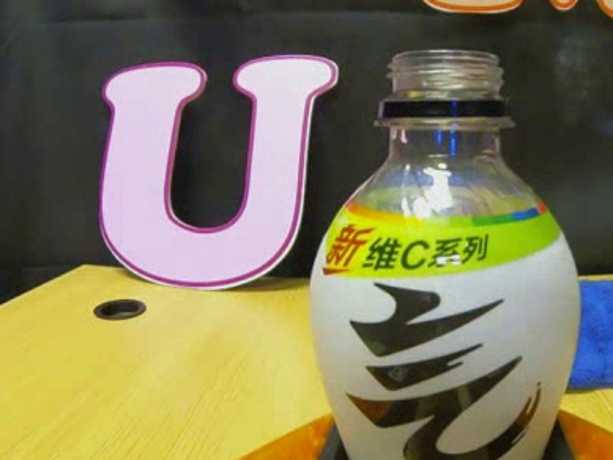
Measured from the camera, the closer of the spot at pixel 522,334 and the spot at pixel 610,237 is the spot at pixel 522,334.
Relative to the camera, the spot at pixel 349,172 sits at a depth of 55 centimeters.
The range from the camera to the spot at pixel 538,290 is 8 centimeters.
From the viewpoint of this photo, the spot at pixel 120,399 is 32 centimeters away.
The depth of the spot at pixel 78,336 is 42 centimeters.
The camera is separated from the spot at pixel 254,196 by 55 centimeters.
The spot at pixel 254,196 and the spot at pixel 610,237 sit about 41 centimeters from each other.
